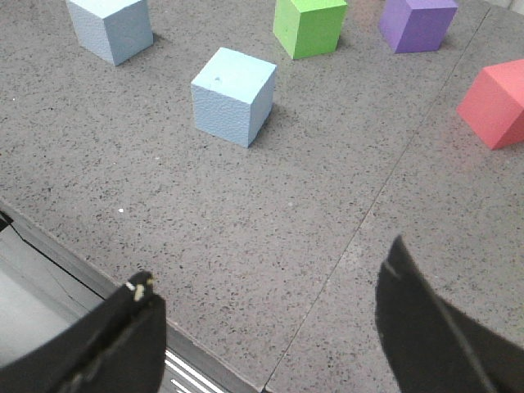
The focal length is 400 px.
Report the distance the green cube at (308,24) lies ahead of the fingertips along the gripper's heading. Use millimetres. Return JSON.
=> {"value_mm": 394}
What's the distance to the red cube at (492,106) from the camera position? Use millimetres. Return JSON.
=> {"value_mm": 411}
In the wrist view, how should the gripper be shifted to sit in line with the green cube at (308,24)? Use millimetres. Return JSON. Count right and down as positive.
=> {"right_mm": 49, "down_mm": -82}
how far is the red cube at (492,106) off the gripper line vertically in the hand cam
Use millimetres. Return JSON. Count down as positive.
=> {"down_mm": -3}
Relative to the gripper, how far over to the left or right is the red cube at (492,106)? Use millimetres. Return JSON. Count right as positive.
=> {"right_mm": 230}
